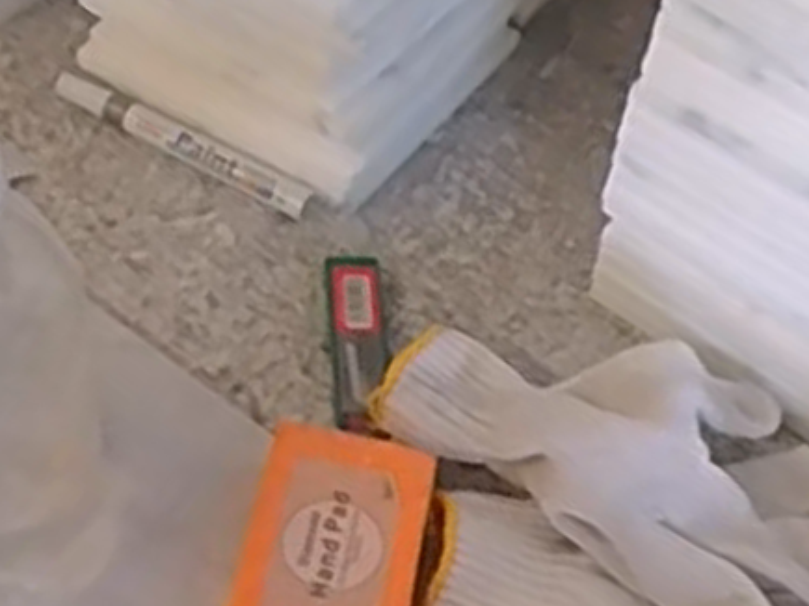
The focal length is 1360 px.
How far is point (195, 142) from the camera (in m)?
0.639
